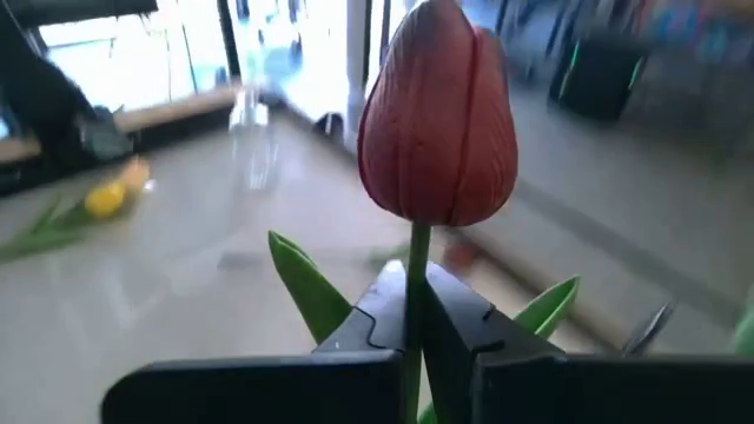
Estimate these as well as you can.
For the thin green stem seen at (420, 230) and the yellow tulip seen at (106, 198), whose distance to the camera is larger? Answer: yellow tulip
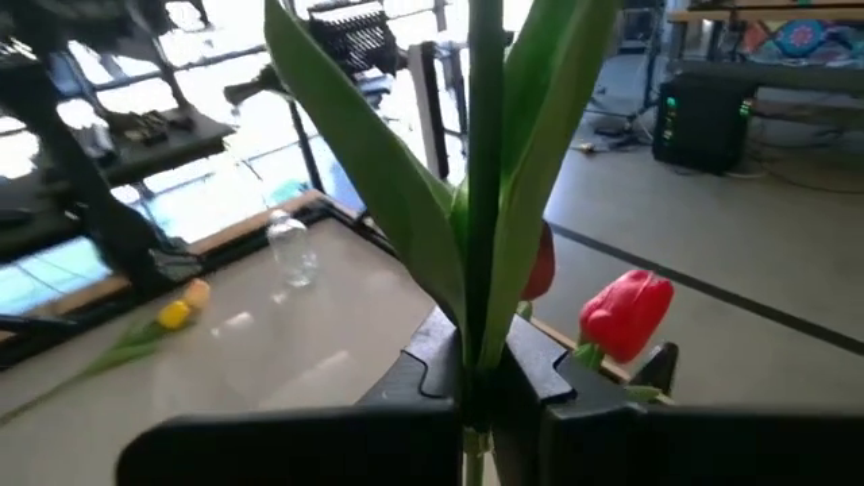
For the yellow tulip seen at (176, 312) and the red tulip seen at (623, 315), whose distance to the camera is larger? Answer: yellow tulip
